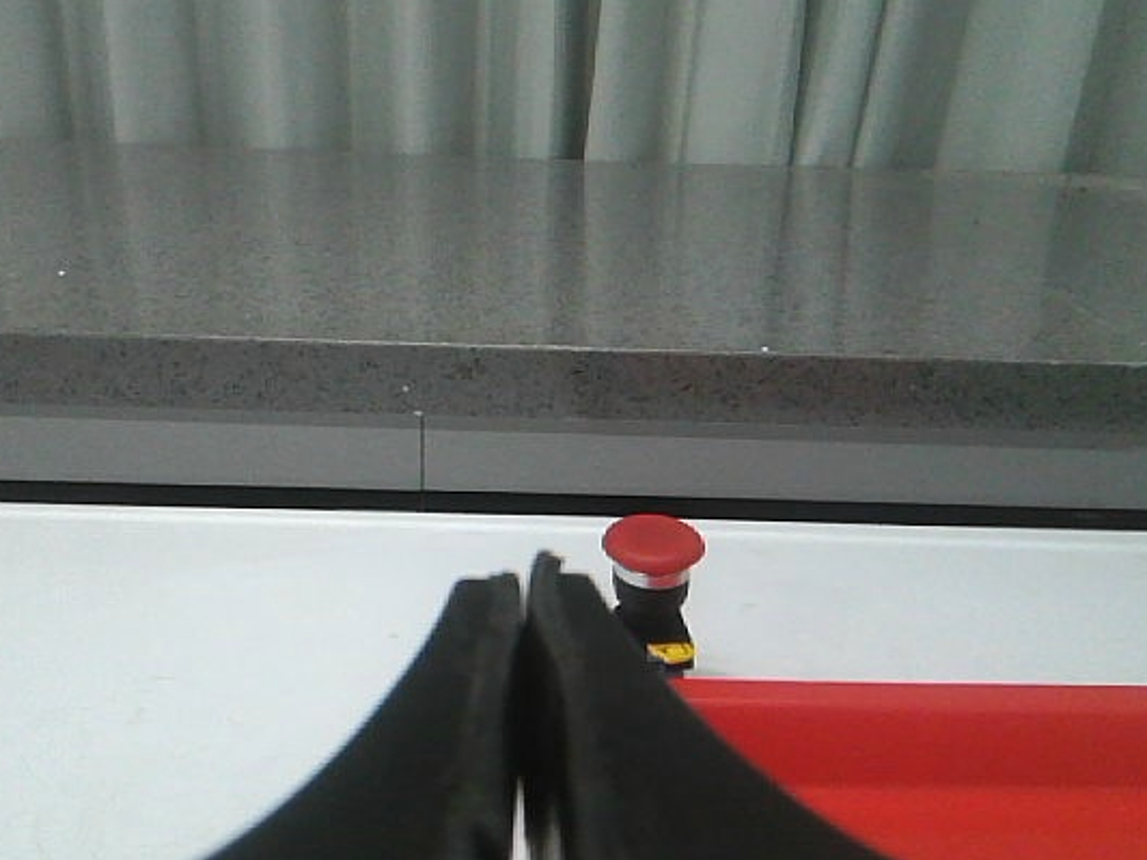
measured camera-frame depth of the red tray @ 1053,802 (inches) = 14.9
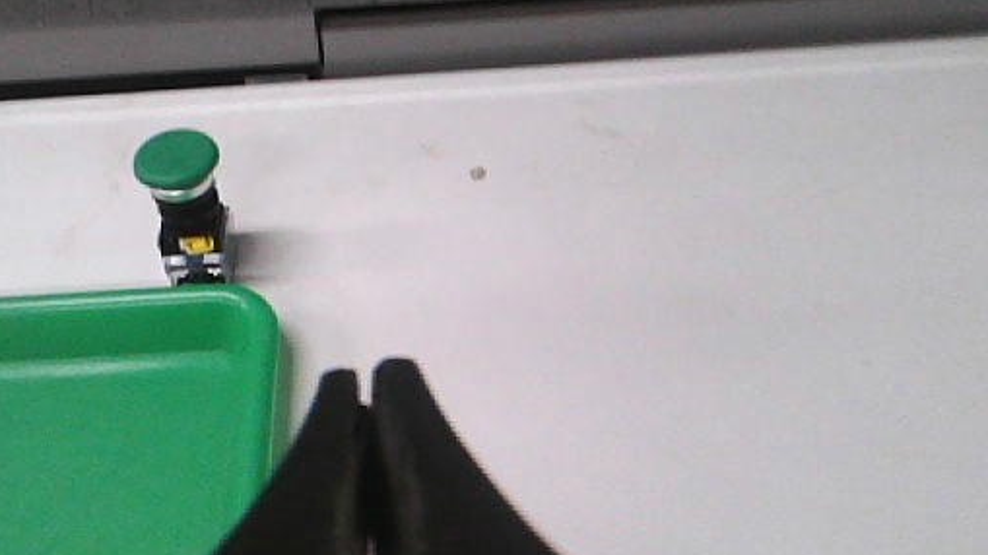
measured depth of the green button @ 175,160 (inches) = 16.8
